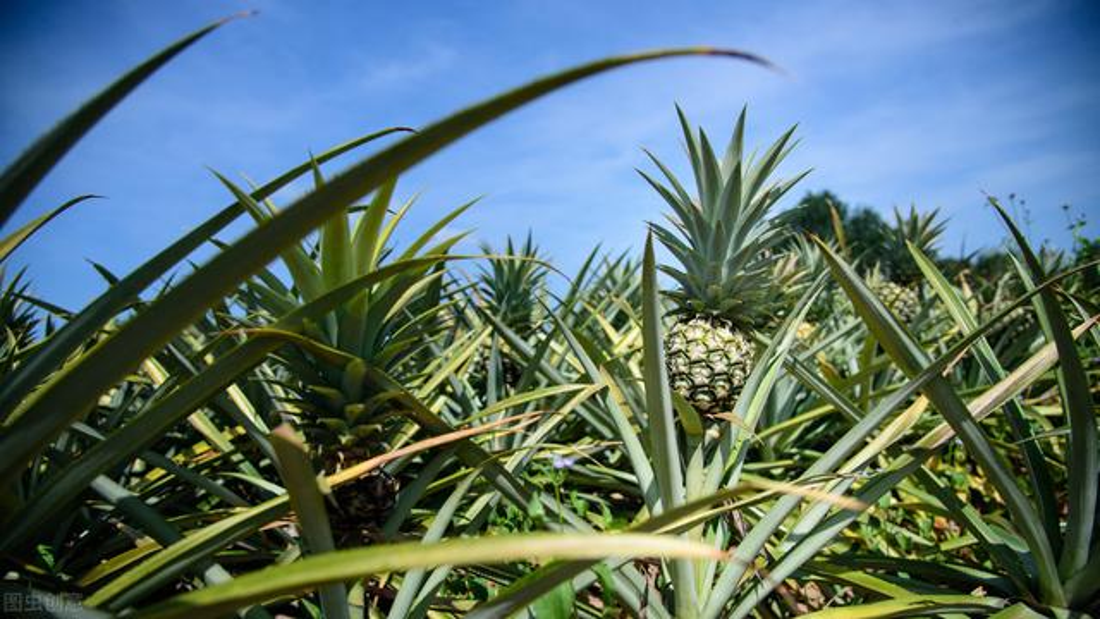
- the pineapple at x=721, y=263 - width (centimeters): 14.1
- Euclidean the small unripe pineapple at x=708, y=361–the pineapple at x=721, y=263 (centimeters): 12.5
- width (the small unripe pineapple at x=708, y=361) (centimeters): 11.1
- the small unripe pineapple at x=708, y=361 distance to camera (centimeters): 82.2
